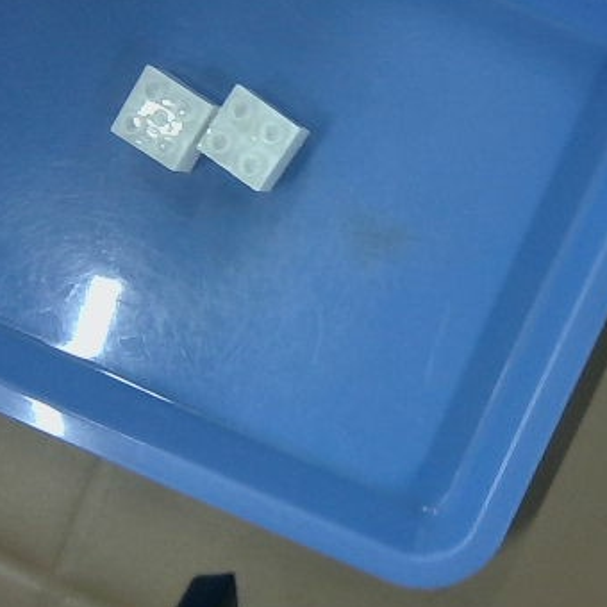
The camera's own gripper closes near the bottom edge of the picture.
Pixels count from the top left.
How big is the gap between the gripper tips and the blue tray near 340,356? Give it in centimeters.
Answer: about 21.8 cm
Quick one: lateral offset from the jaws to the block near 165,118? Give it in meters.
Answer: 0.120 m to the left
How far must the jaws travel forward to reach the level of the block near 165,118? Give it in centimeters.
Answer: about 19.7 cm
